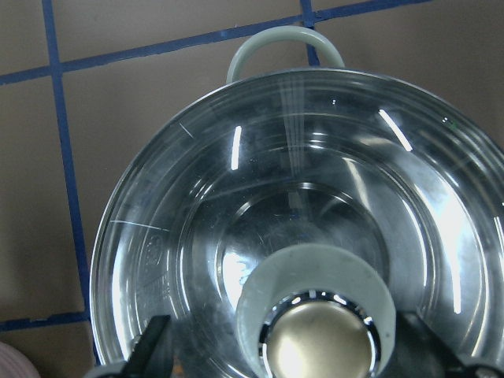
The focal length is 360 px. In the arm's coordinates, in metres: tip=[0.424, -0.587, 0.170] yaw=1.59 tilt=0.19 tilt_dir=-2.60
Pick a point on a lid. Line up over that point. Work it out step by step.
Lid: at (424, 213)
Going straight down, the gripper lands at: (281, 323)
Gap right in the picture: about 0.090 m
Gap up in the picture: about 0.046 m
Picture right, in the arm's axes = (cos(yaw), sin(yaw)) = (cos(1.59), sin(1.59)) = (-0.019, 1.000)
Picture up, in the arm's axes = (-sin(yaw), cos(yaw)) = (-1.000, -0.019)
Move = gap right * picture right + gap up * picture up = 0.090 * (-0.019, 1.000) + 0.046 * (-1.000, -0.019) = (-0.048, 0.089) m
Target = tip + move = (0.424, -0.587) + (-0.048, 0.089) = (0.376, -0.498) m
Length of the move = sqrt((-0.048)^2 + 0.089^2) = 0.101 m
Lined up to begin with (within 0.02 m)? 0.101 >= 0.02, so no
